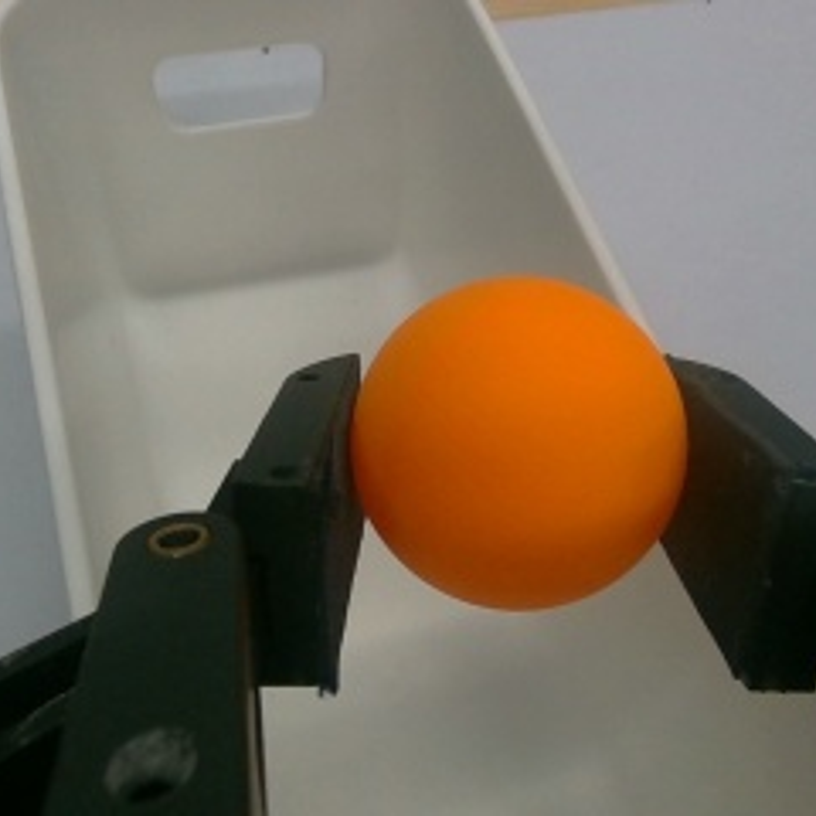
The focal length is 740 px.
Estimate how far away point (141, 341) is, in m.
0.21
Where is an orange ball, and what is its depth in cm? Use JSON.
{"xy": [518, 419], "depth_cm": 8.1}
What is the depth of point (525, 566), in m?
0.08
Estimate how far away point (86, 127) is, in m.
0.17
